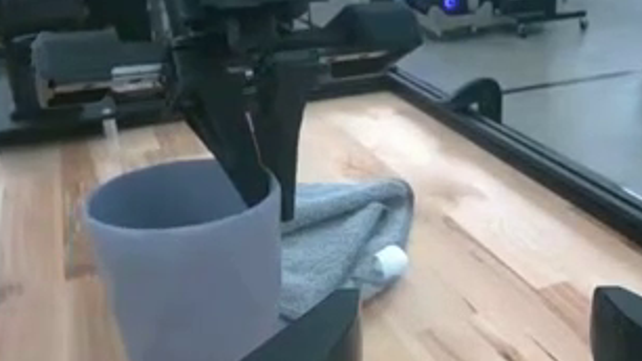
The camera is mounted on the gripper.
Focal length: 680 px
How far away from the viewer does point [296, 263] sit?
0.438 metres
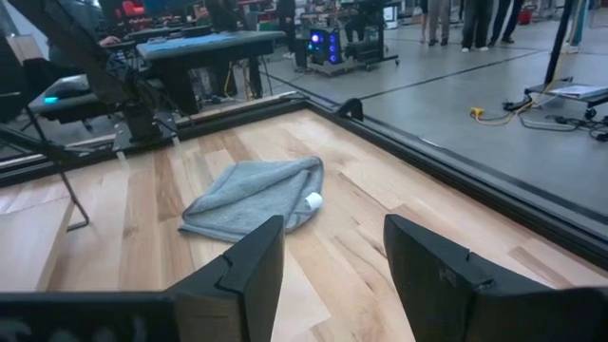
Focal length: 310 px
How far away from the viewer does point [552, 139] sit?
2.262 metres
